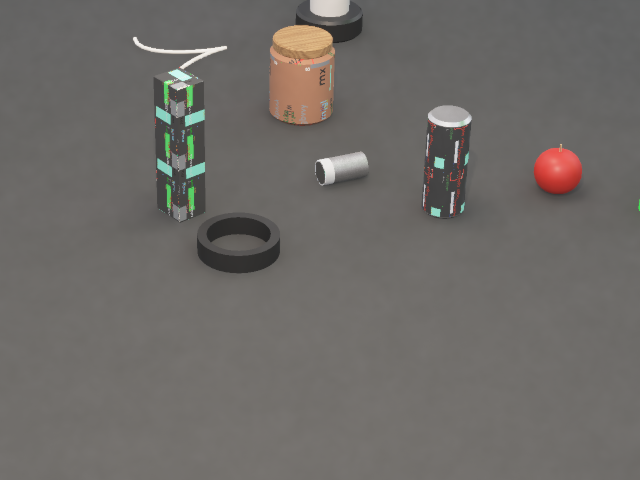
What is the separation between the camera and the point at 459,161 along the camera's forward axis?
1.94 metres

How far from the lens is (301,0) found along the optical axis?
8.361 feet

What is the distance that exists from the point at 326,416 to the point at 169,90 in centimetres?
46.3

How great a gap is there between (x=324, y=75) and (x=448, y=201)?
0.29m

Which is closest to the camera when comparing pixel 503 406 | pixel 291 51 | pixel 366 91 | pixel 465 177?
pixel 503 406

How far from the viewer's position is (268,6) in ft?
8.28

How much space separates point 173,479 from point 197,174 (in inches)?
19.69

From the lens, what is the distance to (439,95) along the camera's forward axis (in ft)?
7.46

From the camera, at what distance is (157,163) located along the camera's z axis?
1952mm

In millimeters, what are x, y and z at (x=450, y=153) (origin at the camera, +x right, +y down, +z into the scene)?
(157, -104, 1932)

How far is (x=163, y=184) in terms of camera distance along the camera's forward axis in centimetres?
195.7

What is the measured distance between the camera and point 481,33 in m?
2.46

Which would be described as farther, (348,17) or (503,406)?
(348,17)

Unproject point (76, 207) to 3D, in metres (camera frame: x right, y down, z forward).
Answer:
(-0.301, -0.040, 1.984)

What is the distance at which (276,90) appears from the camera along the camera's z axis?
2167 millimetres

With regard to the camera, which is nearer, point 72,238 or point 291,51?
point 72,238

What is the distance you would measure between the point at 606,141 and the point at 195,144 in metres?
0.59
